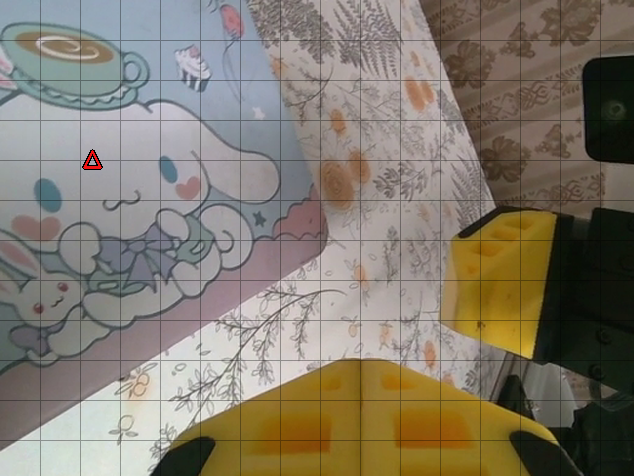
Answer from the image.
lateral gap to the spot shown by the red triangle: 68 mm to the left
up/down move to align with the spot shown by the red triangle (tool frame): 30 mm up
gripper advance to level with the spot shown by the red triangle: 44 mm
